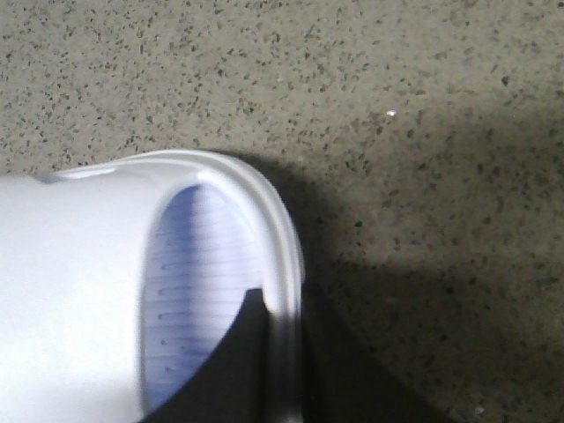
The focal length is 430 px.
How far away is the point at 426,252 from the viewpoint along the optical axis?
14.0 cm

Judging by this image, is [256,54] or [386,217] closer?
[386,217]

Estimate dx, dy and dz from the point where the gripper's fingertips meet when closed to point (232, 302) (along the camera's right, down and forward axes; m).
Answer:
(-0.017, 0.000, 0.018)

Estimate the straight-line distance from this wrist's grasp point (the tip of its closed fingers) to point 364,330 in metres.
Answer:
0.04

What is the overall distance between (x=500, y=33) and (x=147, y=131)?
140 mm

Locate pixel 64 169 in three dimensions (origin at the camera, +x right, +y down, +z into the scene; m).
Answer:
(-0.101, -0.015, 0.198)

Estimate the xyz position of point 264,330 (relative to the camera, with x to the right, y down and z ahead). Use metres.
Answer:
(-0.004, 0.027, 0.091)

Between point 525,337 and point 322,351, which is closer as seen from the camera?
point 322,351

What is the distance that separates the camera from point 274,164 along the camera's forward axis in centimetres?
16.4

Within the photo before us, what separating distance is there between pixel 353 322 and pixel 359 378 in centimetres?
7.3

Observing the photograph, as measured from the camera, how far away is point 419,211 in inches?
5.62

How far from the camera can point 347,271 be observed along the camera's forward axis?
0.15 meters

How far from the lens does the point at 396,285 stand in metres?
0.14

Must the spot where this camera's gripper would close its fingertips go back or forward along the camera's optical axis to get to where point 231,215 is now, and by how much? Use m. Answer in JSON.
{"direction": "forward", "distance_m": 0.020}

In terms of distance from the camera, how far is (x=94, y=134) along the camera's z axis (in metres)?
0.20

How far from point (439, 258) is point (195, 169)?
0.271 feet

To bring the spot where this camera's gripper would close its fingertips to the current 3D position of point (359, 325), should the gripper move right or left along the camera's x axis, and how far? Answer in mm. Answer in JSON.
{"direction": "right", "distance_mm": 24}

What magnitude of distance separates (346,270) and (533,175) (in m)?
0.07

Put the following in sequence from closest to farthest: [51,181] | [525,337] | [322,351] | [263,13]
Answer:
[322,351], [525,337], [51,181], [263,13]

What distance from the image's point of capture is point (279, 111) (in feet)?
0.55

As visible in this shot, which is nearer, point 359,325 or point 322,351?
point 322,351

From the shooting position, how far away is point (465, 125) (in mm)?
143

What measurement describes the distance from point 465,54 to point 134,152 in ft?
0.44

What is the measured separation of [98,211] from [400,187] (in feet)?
0.32

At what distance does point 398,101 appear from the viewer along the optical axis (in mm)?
153

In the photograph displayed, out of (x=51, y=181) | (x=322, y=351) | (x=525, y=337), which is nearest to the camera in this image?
(x=322, y=351)

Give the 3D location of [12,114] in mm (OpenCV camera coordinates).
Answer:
(-136, -44, 217)
